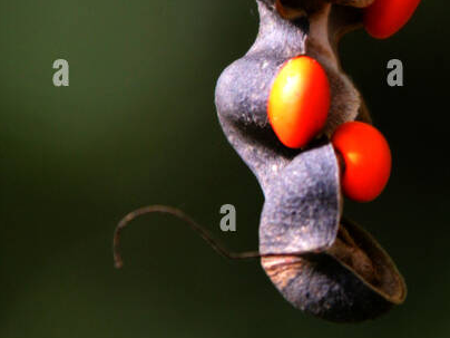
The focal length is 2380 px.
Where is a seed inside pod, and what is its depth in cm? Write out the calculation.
Pixel: (299, 102)
Edge pixels: (293, 146), (306, 57)
Apparent size = sqrt((306 - 293)^2 + (146 - 57)^2) = 90 px
Real size: about 1.0 cm
Depth = focal length * real size / apparent size = 2380 * 1.0 / 90 = 26.4 cm
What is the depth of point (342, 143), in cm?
26.6
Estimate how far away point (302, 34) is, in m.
0.27
